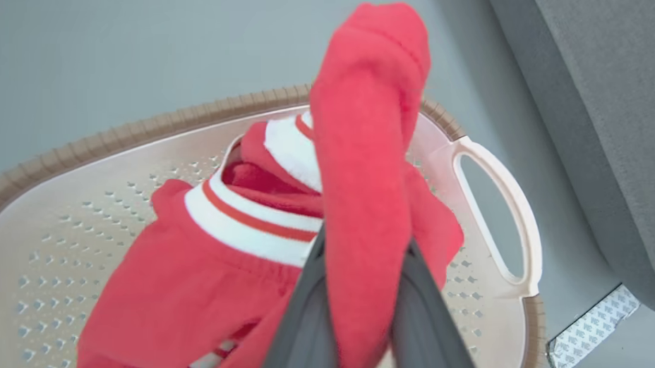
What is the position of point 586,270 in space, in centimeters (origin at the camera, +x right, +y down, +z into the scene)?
(34.7, 11.7, 43.0)

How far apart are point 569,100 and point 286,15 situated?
0.329 m

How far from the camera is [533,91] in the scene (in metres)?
0.387

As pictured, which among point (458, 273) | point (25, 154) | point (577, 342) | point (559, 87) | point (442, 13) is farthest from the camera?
point (442, 13)

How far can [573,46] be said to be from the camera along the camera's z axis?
318 mm

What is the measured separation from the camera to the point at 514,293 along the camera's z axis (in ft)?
0.713

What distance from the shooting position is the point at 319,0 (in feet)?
1.380

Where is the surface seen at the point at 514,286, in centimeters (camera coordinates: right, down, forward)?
(12.2, 6.7, 21.5)

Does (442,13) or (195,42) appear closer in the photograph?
(195,42)

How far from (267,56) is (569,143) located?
352mm

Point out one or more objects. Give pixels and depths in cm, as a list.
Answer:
- tape strip [593, 330]: 40.6 cm

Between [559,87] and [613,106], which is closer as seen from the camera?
[613,106]

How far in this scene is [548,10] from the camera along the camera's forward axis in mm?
330

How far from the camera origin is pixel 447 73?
451 mm

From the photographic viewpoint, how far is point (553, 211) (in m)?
0.441

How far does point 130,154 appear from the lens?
0.661ft

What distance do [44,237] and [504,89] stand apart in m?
0.521

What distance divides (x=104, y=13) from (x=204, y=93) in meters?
0.123
